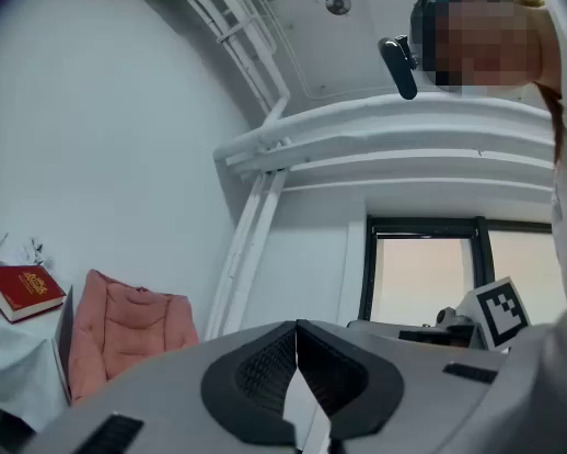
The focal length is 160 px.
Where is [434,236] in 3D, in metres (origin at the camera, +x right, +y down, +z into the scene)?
(1.127, 0.059, 0.974)

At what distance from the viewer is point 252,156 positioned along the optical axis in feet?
4.368

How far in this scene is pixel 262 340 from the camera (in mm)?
72

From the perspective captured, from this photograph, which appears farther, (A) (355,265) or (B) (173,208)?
(B) (173,208)

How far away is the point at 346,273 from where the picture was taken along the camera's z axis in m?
0.895

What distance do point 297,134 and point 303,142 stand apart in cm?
11.9

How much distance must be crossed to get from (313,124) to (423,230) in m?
1.075

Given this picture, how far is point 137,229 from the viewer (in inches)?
33.02

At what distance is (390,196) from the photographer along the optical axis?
100.8 centimetres

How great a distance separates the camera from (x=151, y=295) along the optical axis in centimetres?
77.9

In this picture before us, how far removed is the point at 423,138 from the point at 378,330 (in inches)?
43.54

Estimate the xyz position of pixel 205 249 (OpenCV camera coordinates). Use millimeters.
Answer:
(-631, 177, 1261)

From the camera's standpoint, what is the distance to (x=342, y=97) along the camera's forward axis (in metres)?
1.530

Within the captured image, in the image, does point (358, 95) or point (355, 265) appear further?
point (358, 95)

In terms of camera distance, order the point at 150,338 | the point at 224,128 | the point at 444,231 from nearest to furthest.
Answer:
1. the point at 150,338
2. the point at 444,231
3. the point at 224,128

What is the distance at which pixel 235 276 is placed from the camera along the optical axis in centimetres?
103.2

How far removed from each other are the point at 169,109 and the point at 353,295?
174.7cm

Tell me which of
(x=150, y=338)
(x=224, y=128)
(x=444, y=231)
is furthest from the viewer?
(x=224, y=128)

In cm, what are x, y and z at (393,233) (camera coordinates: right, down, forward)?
(84.7, 4.1, 112.9)

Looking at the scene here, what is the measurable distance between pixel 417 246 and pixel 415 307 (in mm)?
452

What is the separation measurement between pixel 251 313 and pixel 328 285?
57.0cm

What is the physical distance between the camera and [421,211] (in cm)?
100.8

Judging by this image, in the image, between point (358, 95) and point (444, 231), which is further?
point (358, 95)
